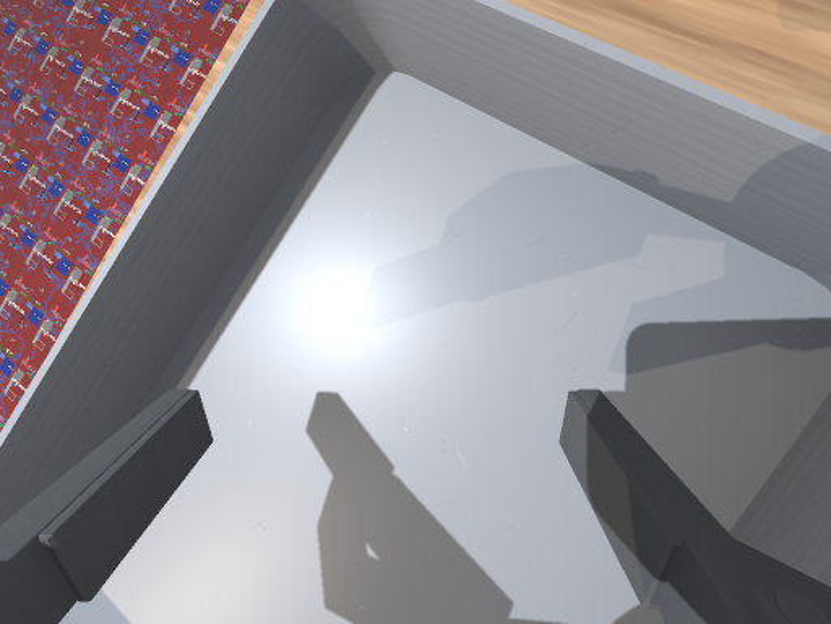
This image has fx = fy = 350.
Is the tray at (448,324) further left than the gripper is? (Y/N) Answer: N.
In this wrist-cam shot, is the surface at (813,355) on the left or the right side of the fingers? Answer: Right.
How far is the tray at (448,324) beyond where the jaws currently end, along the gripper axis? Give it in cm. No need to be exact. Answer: 4 cm.
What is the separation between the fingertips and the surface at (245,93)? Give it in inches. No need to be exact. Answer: 4 in.
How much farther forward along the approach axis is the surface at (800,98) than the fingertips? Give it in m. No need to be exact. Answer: 0.05 m.
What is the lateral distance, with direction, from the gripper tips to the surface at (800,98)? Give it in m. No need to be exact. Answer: Right by 0.13 m.
